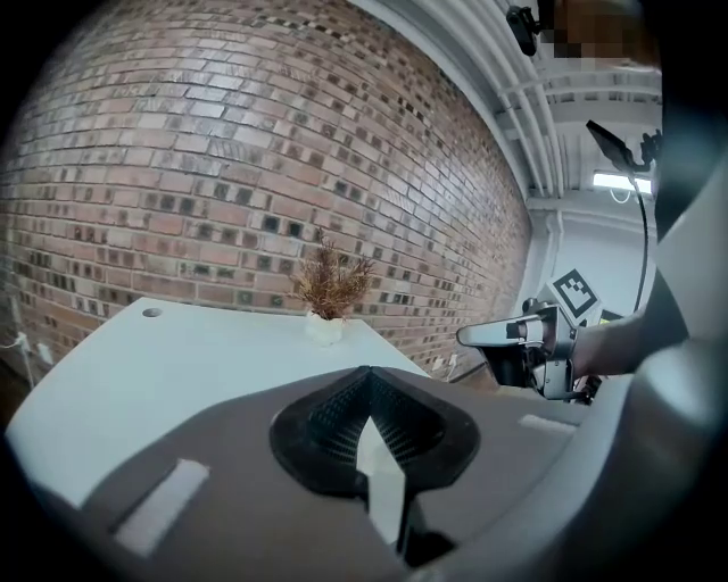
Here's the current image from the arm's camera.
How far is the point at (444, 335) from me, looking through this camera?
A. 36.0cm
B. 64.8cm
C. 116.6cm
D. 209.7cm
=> C
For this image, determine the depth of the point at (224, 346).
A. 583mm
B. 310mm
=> B
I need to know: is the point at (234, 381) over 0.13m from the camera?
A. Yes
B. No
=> A
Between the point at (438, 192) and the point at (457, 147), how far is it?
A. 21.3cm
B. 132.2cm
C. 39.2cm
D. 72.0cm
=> C
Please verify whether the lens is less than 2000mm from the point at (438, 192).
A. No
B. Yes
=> B
